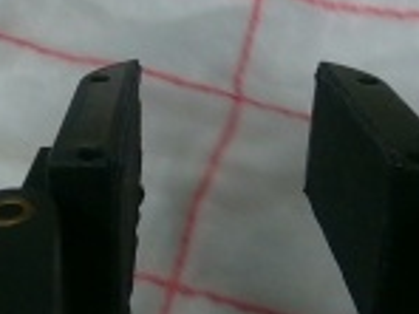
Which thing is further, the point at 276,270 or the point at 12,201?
the point at 276,270

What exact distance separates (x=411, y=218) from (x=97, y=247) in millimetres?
38

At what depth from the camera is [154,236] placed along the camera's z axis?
14.3 centimetres

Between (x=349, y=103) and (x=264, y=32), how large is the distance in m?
0.081

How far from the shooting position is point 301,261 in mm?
143

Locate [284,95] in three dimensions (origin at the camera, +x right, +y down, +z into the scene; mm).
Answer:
(19, -16, 159)

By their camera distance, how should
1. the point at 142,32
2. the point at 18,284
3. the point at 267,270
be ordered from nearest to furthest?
the point at 18,284 < the point at 267,270 < the point at 142,32

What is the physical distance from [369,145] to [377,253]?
0.013 meters

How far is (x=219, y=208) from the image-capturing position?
0.146m

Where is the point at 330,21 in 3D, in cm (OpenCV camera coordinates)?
(3.3, -3.7, 16.9)

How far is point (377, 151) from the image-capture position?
7.9 cm

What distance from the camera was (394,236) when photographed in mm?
78

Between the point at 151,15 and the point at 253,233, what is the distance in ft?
0.215

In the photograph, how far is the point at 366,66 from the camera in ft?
0.537

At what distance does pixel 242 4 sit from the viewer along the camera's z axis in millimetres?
169

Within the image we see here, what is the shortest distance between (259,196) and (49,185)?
80 mm

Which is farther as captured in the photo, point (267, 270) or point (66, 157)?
point (267, 270)

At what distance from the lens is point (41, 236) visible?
6.6 cm

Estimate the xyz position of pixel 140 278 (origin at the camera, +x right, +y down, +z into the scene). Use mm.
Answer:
(-16, 27, 139)

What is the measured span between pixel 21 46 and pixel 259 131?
0.067 m

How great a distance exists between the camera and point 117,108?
86mm

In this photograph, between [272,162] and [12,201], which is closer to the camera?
[12,201]

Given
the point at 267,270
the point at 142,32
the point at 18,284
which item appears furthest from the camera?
the point at 142,32
